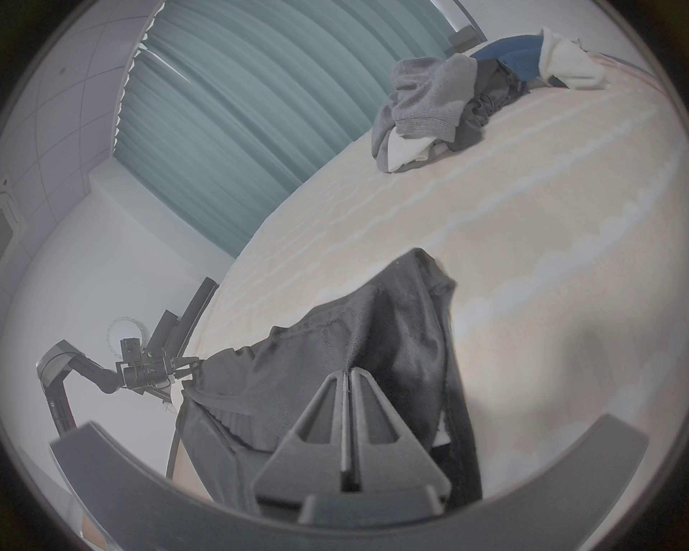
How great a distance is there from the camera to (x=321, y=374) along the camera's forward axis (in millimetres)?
132

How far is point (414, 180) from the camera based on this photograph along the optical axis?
0.22 m

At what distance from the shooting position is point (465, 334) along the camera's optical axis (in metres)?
0.09

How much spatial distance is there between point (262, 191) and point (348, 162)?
1348 millimetres

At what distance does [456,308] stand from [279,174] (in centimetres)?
177.8

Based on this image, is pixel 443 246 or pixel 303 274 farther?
pixel 303 274

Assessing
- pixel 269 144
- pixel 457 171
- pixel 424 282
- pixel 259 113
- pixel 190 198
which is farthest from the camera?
pixel 190 198

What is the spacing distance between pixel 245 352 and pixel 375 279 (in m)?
0.21

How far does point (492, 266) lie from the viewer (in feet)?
0.31

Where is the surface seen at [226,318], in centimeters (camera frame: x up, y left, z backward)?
(-13.0, 36.0, -50.6)

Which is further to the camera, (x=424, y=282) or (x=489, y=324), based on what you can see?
(x=424, y=282)

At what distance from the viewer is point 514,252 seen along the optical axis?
0.09 metres

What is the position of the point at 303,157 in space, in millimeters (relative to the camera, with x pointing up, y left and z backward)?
(969, 332, -1351)

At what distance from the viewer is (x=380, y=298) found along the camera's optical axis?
126 millimetres

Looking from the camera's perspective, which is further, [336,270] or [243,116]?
[243,116]

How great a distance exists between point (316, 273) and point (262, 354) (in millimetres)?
122

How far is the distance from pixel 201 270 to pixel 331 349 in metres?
2.69

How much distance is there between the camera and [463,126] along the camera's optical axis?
0.17 metres

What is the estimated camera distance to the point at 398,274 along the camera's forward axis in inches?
5.01

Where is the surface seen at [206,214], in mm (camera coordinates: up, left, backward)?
(746, 1678, -1883)

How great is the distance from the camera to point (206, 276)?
2.12 meters

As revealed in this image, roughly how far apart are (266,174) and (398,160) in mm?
1649

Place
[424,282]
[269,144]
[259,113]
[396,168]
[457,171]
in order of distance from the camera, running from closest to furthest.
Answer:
[424,282]
[457,171]
[396,168]
[259,113]
[269,144]
